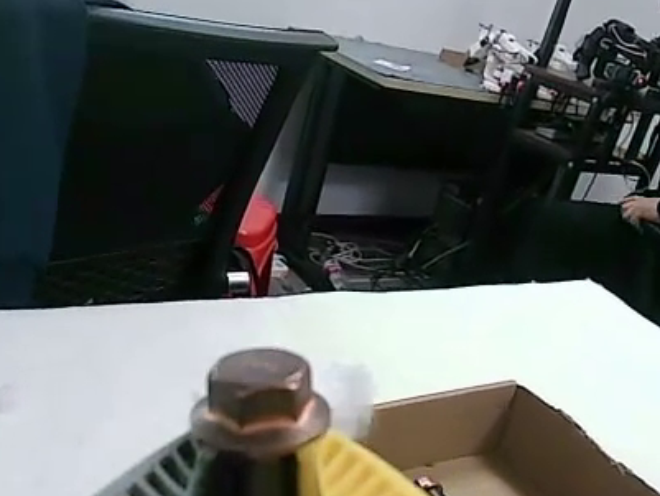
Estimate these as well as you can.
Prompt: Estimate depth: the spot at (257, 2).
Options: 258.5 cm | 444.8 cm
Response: 258.5 cm

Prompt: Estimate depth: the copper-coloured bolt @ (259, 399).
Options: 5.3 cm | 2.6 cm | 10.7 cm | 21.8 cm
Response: 10.7 cm

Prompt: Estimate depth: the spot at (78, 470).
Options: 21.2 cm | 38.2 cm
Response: 38.2 cm

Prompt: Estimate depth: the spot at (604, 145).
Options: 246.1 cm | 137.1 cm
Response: 246.1 cm

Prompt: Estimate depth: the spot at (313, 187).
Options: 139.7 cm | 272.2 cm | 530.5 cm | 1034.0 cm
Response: 272.2 cm

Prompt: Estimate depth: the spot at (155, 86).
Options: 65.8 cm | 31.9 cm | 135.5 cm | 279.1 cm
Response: 65.8 cm

